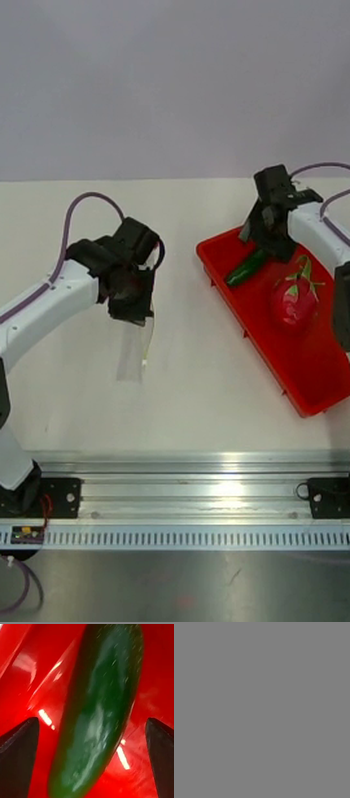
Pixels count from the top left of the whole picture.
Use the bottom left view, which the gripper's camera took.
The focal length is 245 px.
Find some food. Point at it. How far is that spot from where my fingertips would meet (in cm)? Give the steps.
Where the fingertips would meet: pixel (91, 724), depth ≈ 14.9 cm
Food: pixel (101, 709), depth ≈ 14.8 cm
Ahead = object depth - fingertip depth = 14.8 - 14.9 = -0.1 cm
Right of the fingertips ≈ 0.6 cm
Down from the fingertips ≈ -0.9 cm
Straight-line distance = √(ahead² + right² + down²) = √((-0.1)² + 0.6² + (-0.9)²) = 1.1 cm
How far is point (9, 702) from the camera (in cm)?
16.3
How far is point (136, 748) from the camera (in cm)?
19.8
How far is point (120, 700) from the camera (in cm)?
14.8
